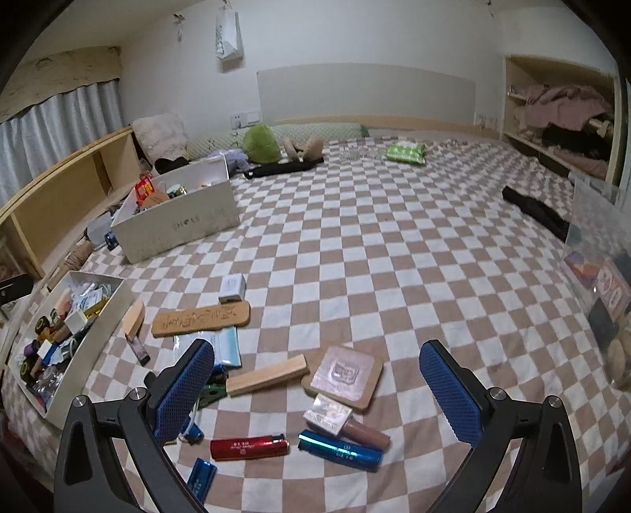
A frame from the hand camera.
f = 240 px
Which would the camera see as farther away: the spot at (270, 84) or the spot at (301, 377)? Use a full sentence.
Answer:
Ranking the spot at (270, 84) and the spot at (301, 377) by depth, the farther comes out as the spot at (270, 84).
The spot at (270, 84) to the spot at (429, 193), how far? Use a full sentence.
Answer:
A string stretched from the spot at (270, 84) to the spot at (429, 193) would measure 96.1 cm.
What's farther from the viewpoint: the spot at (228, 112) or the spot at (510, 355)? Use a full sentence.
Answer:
Depth comparison of the spot at (228, 112) and the spot at (510, 355): the farther is the spot at (228, 112).
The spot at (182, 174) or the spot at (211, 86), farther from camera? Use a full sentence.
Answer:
Ranking the spot at (182, 174) and the spot at (211, 86) by depth, the farther comes out as the spot at (211, 86).
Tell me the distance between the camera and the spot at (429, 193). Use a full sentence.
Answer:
From the viewpoint of this photo, the spot at (429, 193) is 55.8 cm away.
